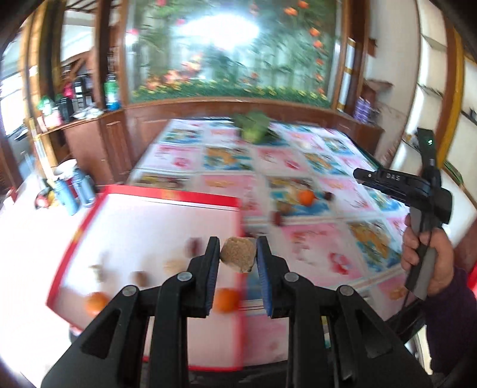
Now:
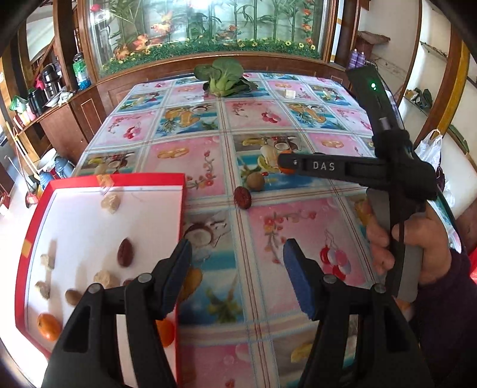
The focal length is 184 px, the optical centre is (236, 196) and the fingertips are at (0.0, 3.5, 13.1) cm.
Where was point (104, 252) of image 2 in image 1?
[167, 247]
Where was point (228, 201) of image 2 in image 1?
[266, 220]
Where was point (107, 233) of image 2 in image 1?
[168, 234]
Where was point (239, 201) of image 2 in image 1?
[275, 221]
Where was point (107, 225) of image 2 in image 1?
[167, 228]
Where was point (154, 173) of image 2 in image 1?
[215, 195]
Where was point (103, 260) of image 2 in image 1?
[166, 252]
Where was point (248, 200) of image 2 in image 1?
[281, 221]
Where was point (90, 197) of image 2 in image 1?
[149, 205]
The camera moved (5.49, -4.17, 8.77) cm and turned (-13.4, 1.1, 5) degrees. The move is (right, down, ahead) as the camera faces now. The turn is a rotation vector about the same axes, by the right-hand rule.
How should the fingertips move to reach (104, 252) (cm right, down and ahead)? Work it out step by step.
Match in image 1: (167, 247)
Lens distortion: too large to triangulate
Depth ≈ 16.5 cm
Right of the camera ≈ -15.2 cm
Down from the camera ≈ 6.5 cm
Offset = (right, down, depth) - fingertips = (-15.2, 6.5, 16.5) - (0.0, 3.5, 13.1) = (-15.2, 3.0, 3.4) cm
Between the fingers? no
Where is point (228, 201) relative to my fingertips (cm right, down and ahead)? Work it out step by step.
Match in image 1: (266, 220)
Lens distortion: small
With the camera's turn undone = (266, 220) rotated by (13.4, -1.1, -5) degrees = (262, 174)
Disparity in x = 262 - 228 = 34 px
Pixels from centre = 262 - 236 = 26 px
Depth = (focal length · move right - pixels from centre · move ahead) / disparity = (184 · 5.49 - 26 · 8.77) / 34 = (1010.16 - 228.02) / 34 = 782.14 / 34 = 23.0 cm
Right of the camera = (x - centre x) · depth / focal length = (228 - 236) · 23.0 / 184 = -1.0 cm
Down from the camera = (y - centre y) · depth / focal length = (201 - 196) · 23.0 / 184 = 0.6 cm
Offset = (right, down, depth) - fingertips = (-1.0, 0.6, 23.0) - (0.0, 3.5, 13.1) = (-1.0, -2.9, 9.9) cm
Between the fingers? no
